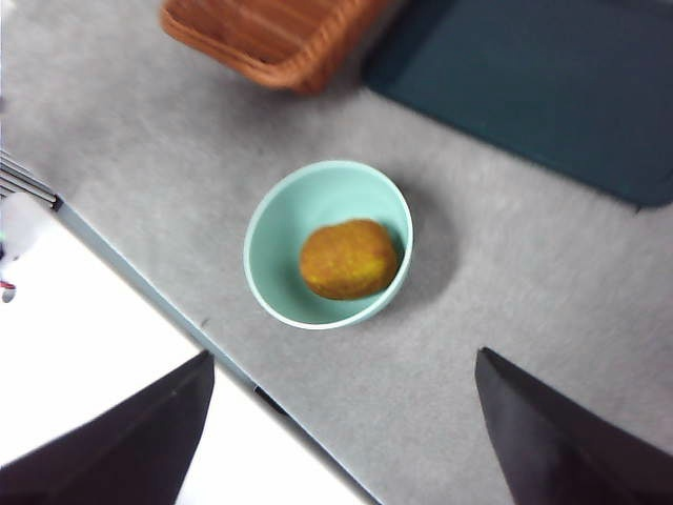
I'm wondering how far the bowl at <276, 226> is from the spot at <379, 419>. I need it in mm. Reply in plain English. Around 155 millimetres, point to point.
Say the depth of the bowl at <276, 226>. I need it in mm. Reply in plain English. Around 352 millimetres.
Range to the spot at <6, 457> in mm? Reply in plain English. Roughly 405 millimetres.
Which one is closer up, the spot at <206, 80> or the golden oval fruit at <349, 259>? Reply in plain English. Should be the golden oval fruit at <349, 259>.
